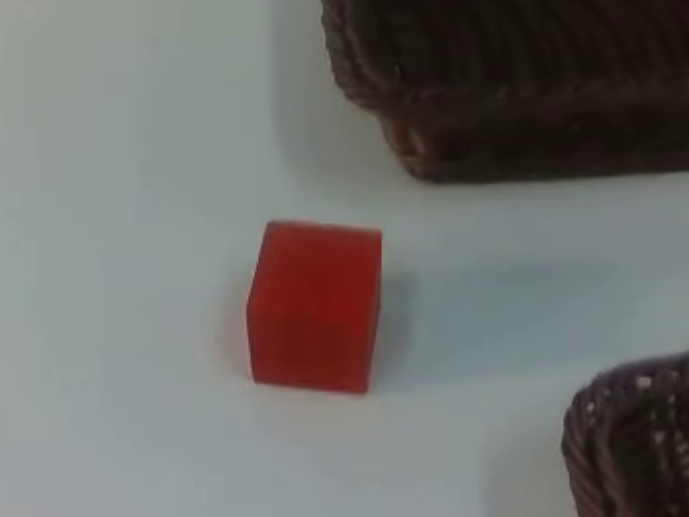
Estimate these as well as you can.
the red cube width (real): 5cm.
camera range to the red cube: 46cm.
